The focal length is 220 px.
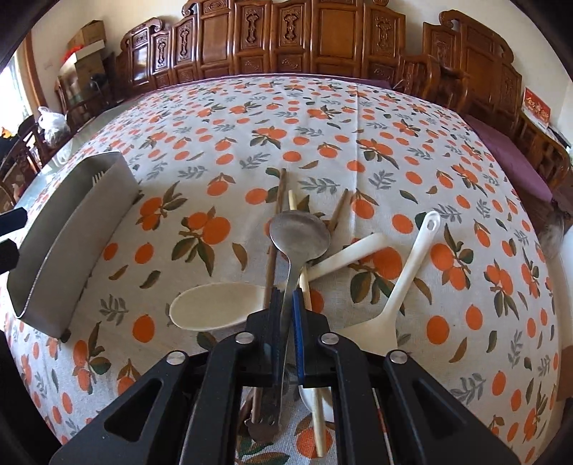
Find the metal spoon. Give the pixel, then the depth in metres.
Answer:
[300, 234], 0.157 metres

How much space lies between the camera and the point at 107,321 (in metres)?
0.126

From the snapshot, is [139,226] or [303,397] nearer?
[303,397]

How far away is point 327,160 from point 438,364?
215mm

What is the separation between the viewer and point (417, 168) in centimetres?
21.8

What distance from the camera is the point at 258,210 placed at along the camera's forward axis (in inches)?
7.22

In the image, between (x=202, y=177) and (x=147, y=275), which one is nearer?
(x=147, y=275)

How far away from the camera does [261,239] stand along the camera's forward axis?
0.545ft

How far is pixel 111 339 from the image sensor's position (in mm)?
118

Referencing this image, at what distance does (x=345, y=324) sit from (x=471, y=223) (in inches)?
6.99

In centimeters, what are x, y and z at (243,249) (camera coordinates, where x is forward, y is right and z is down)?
(16.2, -3.1, 0.6)

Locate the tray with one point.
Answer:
(72, 233)

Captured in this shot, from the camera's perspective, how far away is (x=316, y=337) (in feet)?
0.272

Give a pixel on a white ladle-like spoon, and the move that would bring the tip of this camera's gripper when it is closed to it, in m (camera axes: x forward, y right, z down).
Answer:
(408, 275), offset (0.010, 0.088, -0.012)

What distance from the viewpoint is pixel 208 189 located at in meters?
0.204

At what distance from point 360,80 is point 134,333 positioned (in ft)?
3.879

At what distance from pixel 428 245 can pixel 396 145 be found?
0.546ft

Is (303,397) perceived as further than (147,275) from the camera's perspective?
No

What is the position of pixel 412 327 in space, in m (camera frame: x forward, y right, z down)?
(0.121, 0.084, 0.057)

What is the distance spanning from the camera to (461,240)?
6.20 inches
